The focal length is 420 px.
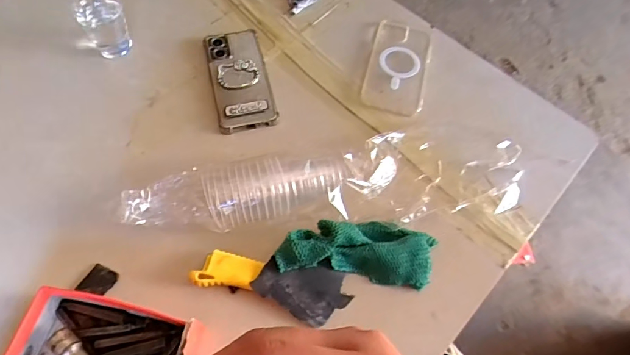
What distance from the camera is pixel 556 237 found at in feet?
3.23

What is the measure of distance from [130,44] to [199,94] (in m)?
0.13

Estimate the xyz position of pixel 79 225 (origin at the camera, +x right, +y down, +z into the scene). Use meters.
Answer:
(-0.262, 0.053, 0.468)

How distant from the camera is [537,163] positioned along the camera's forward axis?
0.51 metres

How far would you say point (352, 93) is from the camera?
0.57m

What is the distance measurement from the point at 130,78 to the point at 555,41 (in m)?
1.38

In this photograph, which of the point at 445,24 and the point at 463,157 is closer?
the point at 463,157

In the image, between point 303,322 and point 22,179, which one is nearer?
point 303,322

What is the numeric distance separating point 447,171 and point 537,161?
0.383 ft

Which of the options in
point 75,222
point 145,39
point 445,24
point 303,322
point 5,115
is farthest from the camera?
point 445,24

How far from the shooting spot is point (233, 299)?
436 millimetres

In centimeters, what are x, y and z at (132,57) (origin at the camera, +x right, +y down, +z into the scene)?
(-25.4, -16.7, 58.6)

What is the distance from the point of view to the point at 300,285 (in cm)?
43.1

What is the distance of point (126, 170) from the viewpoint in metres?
0.50

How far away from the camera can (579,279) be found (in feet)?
2.99

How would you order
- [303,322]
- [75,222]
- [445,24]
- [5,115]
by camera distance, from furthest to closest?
[445,24] > [5,115] > [75,222] > [303,322]

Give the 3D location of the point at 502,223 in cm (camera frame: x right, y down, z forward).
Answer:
(22.0, 5.4, 49.3)

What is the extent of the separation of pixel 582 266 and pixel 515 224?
56.6 cm

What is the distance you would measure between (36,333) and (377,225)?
0.35m

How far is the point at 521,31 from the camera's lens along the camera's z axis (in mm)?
1347

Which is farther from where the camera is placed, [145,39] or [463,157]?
[145,39]

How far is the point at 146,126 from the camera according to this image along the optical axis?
20.91 inches

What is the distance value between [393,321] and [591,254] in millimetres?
710
